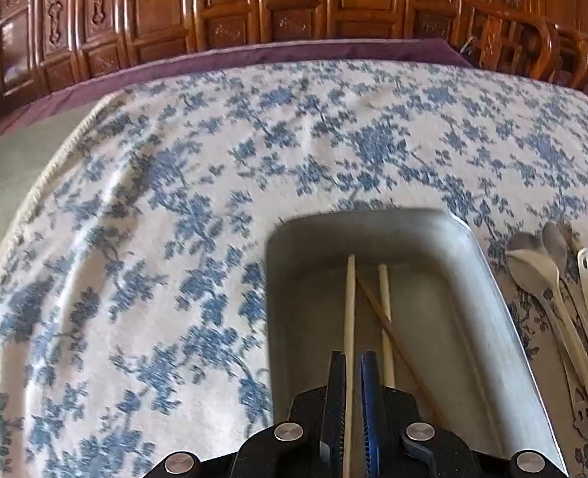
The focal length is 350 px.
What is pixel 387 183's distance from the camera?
12.19 inches

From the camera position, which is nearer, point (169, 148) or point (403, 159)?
point (403, 159)

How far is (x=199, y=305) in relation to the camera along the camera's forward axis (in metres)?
0.236

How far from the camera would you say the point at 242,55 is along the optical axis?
3.191 ft

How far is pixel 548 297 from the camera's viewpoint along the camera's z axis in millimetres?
214

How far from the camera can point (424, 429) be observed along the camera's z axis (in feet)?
0.234

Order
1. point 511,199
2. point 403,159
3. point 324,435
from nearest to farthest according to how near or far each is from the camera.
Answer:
point 324,435
point 511,199
point 403,159

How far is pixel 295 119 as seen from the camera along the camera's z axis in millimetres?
405

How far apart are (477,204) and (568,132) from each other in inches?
11.77

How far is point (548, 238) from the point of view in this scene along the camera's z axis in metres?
0.237

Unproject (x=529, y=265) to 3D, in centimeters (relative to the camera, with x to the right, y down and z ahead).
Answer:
(16.5, 1.6, 20.9)

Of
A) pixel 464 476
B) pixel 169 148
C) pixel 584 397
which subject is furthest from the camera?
pixel 169 148

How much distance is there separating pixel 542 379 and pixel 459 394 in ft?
0.204

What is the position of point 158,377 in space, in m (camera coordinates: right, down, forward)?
(-0.088, 0.083, 0.200)

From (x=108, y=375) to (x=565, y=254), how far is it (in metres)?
0.363

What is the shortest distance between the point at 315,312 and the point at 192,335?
83 mm

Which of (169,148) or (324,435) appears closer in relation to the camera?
(324,435)

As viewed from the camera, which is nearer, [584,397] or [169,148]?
[584,397]

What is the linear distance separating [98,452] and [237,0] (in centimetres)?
124.9

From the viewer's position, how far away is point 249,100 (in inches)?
17.98

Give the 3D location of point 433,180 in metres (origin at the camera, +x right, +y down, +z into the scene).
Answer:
(0.129, -0.057, 0.310)

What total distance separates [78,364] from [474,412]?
0.264 metres

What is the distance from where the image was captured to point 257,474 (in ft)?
0.204
